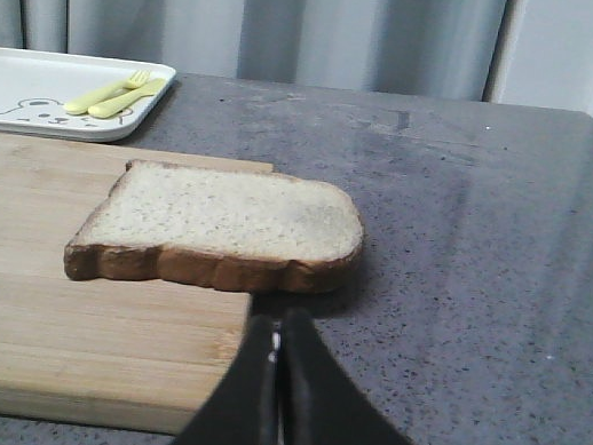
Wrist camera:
further back: the bread at 222,224 or the spot at pixel 495,165: the spot at pixel 495,165
the spot at pixel 91,411 depth value: 19.9 cm
the spot at pixel 153,269 depth from viewpoint: 25.8 cm
the spot at pixel 560,1 depth beyond the spot at pixel 159,301: 42.3 cm
lens-to-spot at pixel 404,8 distance: 70.6 cm
direct distance the bread at 222,224–the spot at pixel 495,165: 31.6 cm
camera-to-spot at pixel 339,402 distance: 8.0 cm
estimated 3D distance, the spot at pixel 339,402 to the spot at pixel 159,301: 18.0 cm
